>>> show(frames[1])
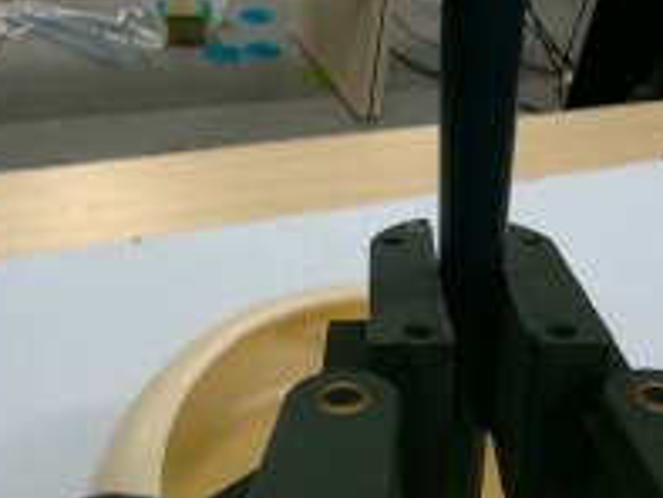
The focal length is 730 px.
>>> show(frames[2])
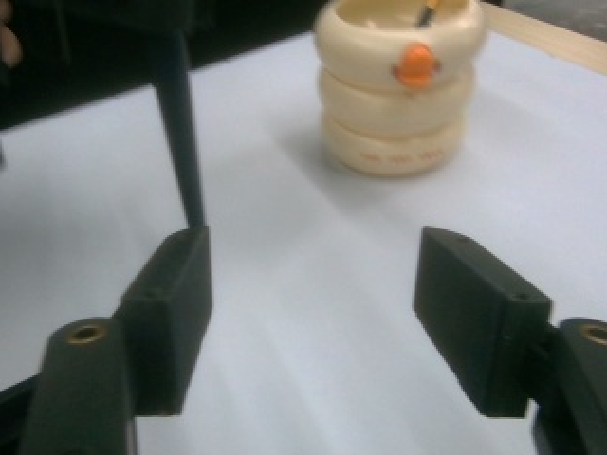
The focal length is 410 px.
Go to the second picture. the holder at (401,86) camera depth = 0.239 metres
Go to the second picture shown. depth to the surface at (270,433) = 0.184 metres
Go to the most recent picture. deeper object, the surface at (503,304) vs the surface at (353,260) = The surface at (353,260)
